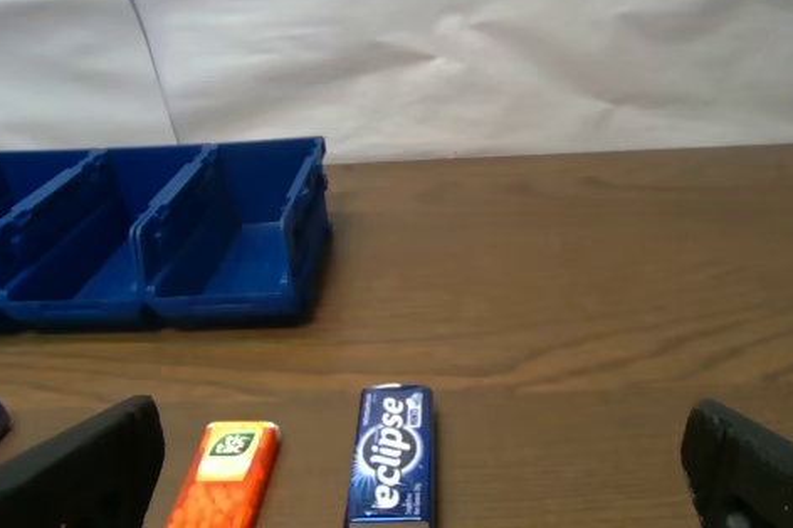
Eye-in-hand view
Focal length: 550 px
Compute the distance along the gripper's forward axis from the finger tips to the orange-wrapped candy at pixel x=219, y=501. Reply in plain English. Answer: Moving straight along its axis, the tool tip reaches the level of the orange-wrapped candy at pixel x=219, y=501 after 87 millimetres.
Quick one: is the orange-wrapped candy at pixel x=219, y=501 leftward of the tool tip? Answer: yes
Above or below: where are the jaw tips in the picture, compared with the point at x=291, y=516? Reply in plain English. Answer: In the picture, the jaw tips are above the point at x=291, y=516.
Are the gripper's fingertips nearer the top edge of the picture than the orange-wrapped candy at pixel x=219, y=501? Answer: Yes.
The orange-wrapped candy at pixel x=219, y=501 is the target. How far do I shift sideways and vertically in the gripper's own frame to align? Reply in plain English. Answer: The alignment correction needed for the orange-wrapped candy at pixel x=219, y=501 in the gripper frame is 98 millimetres left and 155 millimetres down.
